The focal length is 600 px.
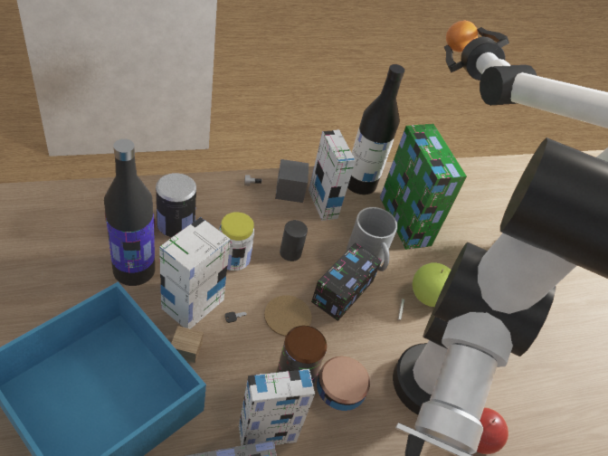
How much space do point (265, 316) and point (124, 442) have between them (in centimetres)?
34.6

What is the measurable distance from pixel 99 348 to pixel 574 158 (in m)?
0.77

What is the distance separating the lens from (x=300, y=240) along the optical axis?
112.9cm

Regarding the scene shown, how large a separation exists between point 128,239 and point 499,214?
82.2 centimetres

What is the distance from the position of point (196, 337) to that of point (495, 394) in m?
0.53

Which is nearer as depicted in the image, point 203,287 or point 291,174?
point 203,287

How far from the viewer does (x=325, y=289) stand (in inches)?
42.04

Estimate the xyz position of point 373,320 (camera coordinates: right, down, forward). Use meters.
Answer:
(0.128, 0.171, 1.112)

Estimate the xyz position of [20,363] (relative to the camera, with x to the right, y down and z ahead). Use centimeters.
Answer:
(-43.5, 20.8, 91.4)

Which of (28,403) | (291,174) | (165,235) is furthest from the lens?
(291,174)

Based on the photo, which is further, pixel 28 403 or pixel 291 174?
pixel 291 174

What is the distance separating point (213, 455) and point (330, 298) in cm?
35.8

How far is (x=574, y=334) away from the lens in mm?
1167

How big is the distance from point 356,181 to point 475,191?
299mm

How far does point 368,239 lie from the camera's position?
1.13m

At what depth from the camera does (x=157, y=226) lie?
3.826 ft

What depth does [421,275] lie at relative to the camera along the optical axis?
1.12m

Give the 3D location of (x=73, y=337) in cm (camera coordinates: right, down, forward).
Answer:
(-37.5, 17.8, 97.2)

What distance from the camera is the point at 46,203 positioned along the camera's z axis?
117.1 centimetres

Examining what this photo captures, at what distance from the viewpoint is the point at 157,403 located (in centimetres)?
93.9

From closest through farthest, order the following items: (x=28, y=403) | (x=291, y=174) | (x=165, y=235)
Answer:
(x=28, y=403)
(x=165, y=235)
(x=291, y=174)

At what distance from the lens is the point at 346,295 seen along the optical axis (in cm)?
105.6

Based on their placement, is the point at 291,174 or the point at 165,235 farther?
the point at 291,174
